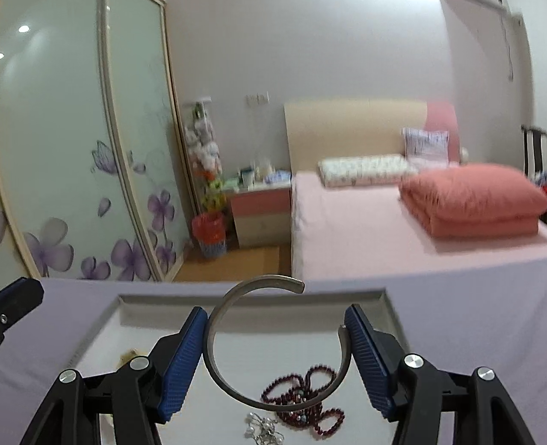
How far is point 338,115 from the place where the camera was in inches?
74.12

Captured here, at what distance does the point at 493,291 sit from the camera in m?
0.239

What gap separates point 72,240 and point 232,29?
1.908 metres

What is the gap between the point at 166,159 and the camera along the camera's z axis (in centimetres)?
182.4

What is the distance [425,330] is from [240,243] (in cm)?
185.9

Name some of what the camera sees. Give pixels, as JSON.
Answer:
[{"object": "grey open bangle", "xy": [230, 336]}, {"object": "dark red bead string", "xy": [306, 397]}]

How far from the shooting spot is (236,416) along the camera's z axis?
16.8cm

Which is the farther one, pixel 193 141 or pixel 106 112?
pixel 193 141

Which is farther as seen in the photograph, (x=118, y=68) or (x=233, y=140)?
(x=233, y=140)

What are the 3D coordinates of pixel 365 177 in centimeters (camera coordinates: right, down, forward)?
(58.6, -29.3, 160.0)

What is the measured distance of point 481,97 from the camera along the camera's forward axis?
1.663 m

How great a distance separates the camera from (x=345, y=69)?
1.782 meters

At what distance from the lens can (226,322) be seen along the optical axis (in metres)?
0.271

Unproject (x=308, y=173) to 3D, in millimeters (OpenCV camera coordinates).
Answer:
(271, -389, 2049)

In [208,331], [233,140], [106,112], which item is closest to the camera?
[208,331]

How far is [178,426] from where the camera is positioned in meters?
0.158

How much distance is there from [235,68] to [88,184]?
4.714 feet

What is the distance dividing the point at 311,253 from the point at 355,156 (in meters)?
1.264
